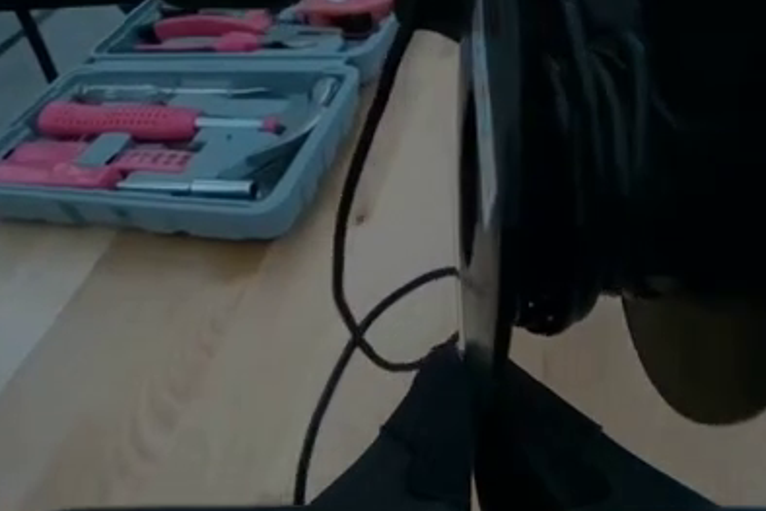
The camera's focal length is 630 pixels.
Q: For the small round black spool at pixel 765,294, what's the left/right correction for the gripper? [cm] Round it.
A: 3 to the right
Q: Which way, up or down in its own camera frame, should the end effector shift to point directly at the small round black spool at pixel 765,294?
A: up
